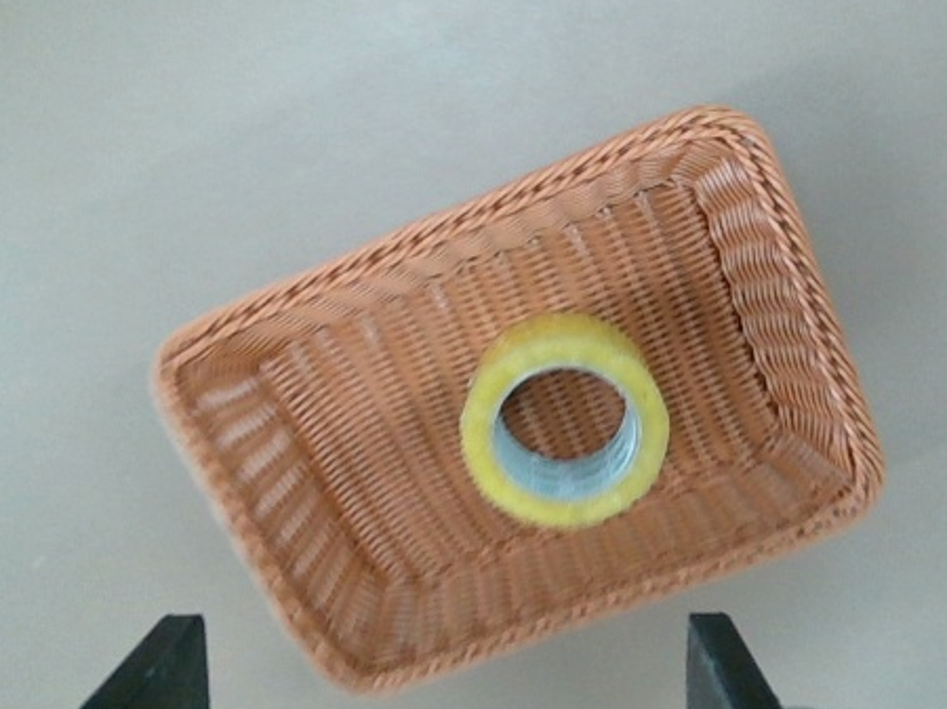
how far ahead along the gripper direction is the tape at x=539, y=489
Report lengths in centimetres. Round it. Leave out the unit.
29
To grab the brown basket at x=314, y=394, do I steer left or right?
left
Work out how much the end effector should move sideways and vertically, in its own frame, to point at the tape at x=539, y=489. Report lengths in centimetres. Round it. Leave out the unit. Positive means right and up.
3, -6
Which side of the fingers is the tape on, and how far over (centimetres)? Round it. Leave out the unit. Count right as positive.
3
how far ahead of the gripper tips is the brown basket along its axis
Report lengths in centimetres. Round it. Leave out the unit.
33
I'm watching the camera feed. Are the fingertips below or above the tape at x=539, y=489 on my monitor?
below
